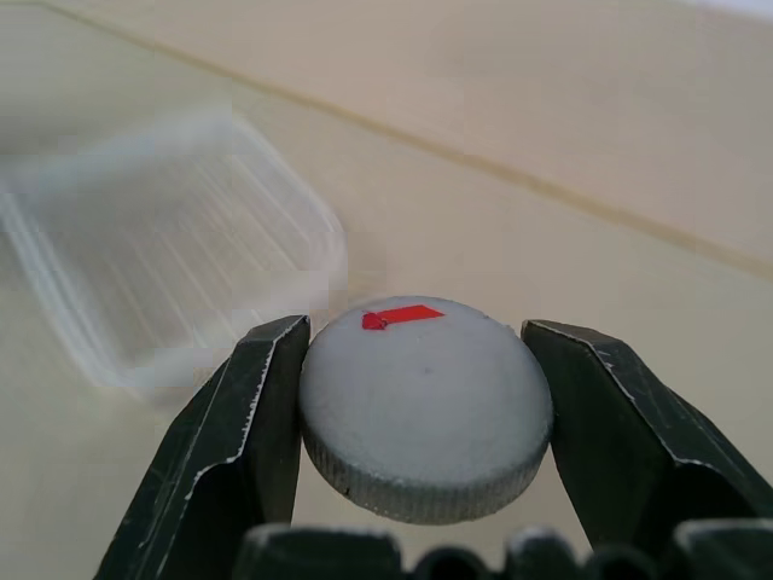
Prompt: Is the lid's width under 7 cm?
Response: yes

Prompt: Guess how far the lid is from the lens.
Response: 8 cm

